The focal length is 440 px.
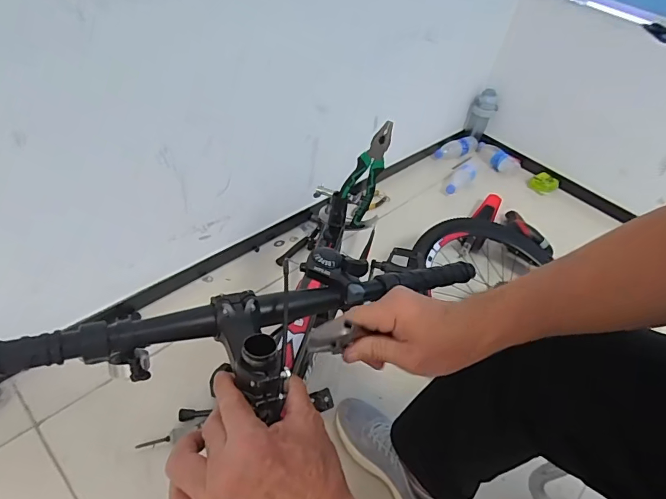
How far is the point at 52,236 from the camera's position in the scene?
0.77 meters

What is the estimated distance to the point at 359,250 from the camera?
46.14 inches

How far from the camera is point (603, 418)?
45.5 cm

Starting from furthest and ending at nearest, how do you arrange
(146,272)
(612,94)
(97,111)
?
(612,94) → (146,272) → (97,111)

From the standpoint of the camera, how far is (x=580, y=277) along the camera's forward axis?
1.208ft

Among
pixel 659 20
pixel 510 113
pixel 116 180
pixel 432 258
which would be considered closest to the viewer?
pixel 116 180

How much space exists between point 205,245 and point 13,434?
513mm

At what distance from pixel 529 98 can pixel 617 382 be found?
4.837 feet

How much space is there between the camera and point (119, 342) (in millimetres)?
360

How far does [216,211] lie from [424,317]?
762mm

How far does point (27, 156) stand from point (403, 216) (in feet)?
3.52

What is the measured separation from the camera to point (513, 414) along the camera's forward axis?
1.624 ft

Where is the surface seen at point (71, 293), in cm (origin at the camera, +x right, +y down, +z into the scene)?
(-50.0, 8.4, 83.5)

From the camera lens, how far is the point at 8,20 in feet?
1.81

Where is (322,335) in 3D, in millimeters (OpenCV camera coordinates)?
(-9, 75, 383)

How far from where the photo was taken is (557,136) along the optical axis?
5.475ft

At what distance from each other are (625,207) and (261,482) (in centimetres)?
170.1

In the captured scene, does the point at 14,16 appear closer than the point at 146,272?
Yes

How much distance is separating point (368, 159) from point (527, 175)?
1.23 metres

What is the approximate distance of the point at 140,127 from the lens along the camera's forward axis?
2.500ft

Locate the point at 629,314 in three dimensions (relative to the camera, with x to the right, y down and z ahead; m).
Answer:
(0.249, 0.054, 0.367)

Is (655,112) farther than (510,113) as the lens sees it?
No

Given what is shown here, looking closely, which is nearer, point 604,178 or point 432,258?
point 432,258
